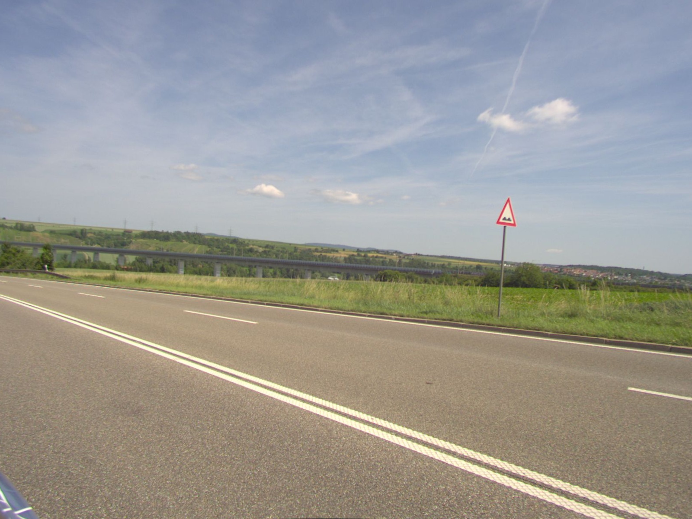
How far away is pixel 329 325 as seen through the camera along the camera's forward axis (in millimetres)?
10795

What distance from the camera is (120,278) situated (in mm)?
34194

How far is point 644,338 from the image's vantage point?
8.31 meters

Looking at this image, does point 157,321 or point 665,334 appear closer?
point 665,334

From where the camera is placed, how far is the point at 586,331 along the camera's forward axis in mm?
8993

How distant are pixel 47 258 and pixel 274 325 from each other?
5319 centimetres

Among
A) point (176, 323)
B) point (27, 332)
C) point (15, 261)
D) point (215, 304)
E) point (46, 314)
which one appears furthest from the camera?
point (15, 261)

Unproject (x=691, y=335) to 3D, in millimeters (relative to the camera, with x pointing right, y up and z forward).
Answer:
(6276, -1345, 8089)

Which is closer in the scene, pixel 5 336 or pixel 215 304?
pixel 5 336

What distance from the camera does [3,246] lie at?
66.9 m

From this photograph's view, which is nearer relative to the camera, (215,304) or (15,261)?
(215,304)

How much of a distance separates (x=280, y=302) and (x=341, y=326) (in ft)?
18.5

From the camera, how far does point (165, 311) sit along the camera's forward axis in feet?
46.3

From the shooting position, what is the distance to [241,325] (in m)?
10.8

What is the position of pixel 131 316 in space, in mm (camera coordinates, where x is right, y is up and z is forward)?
(-6360, -1639, 12580)

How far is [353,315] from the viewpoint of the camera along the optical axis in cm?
1300

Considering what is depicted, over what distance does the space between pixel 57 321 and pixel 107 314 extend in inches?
75.4

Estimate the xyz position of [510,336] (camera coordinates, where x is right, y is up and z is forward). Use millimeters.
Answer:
(3527, -1605, 9443)

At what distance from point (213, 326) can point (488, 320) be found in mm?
6700

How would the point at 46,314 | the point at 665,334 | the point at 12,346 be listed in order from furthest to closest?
the point at 46,314 → the point at 665,334 → the point at 12,346

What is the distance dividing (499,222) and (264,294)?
1039 centimetres

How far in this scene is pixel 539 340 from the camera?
897cm

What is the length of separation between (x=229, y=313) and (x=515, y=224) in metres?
8.82
